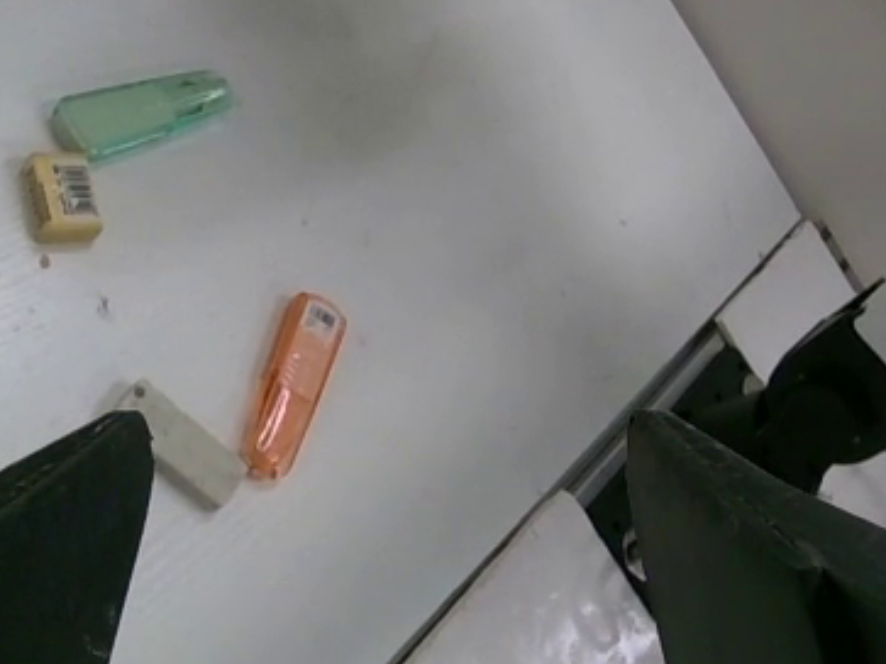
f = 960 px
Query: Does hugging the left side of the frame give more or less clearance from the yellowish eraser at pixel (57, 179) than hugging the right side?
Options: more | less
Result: less
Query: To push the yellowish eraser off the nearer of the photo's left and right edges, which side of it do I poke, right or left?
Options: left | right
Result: right
